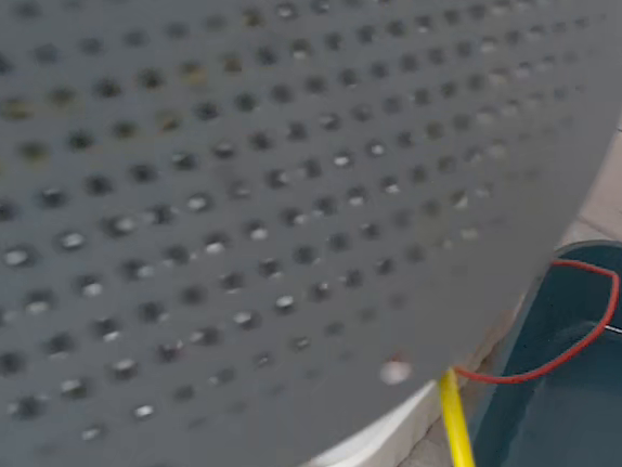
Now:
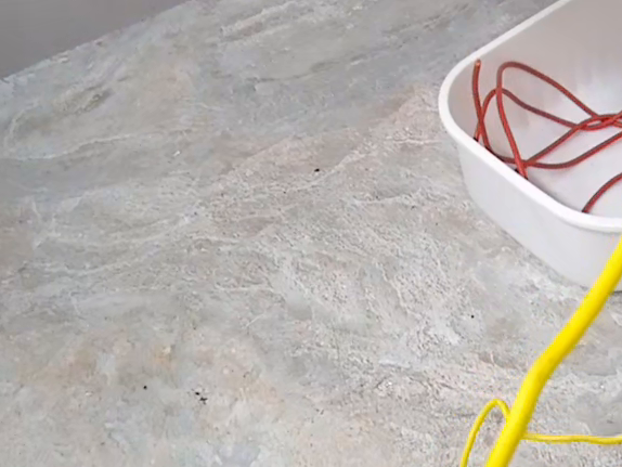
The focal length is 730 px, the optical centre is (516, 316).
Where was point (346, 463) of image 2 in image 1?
out of view
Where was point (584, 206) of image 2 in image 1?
hidden
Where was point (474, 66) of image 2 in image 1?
hidden
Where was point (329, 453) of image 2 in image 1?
out of view
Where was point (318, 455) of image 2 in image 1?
out of view
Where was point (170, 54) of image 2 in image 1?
out of view
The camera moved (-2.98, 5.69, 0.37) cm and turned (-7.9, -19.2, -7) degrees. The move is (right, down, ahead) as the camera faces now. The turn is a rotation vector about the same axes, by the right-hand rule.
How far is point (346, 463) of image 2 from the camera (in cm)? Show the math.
Match in image 1: out of view, so can't triangulate
Depth ≈ 35.2 cm
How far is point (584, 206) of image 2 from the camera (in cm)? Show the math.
Match in image 1: hidden, so can't triangulate
Depth ≈ 43.9 cm
